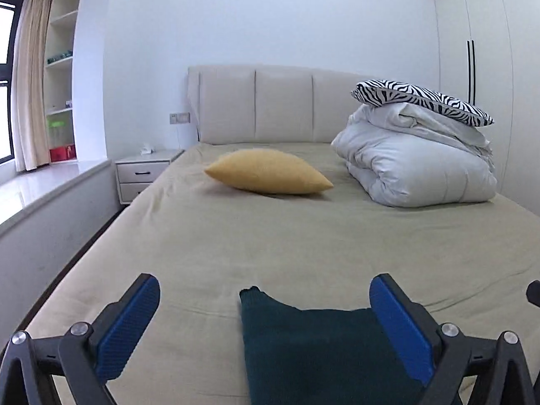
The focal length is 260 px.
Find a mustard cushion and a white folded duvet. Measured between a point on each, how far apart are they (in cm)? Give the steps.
Mustard cushion: pixel (267, 172), depth ≈ 82.3 cm
White folded duvet: pixel (417, 162), depth ≈ 70.9 cm
Gap across the image ≈ 48.4 cm
Depth gap = 82.3 - 70.9 = 11.4 cm
Total distance = sqrt(gap across the image^2 + depth gap^2) = sqrt(48.4^2 + 11.4^2) = 49.7 cm
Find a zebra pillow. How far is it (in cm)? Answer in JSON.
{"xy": [421, 99], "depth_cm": 72.1}
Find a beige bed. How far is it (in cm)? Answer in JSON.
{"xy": [305, 241], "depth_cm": 57.7}
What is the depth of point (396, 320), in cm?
8.8
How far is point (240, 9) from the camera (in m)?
1.789
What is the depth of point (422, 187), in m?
0.709
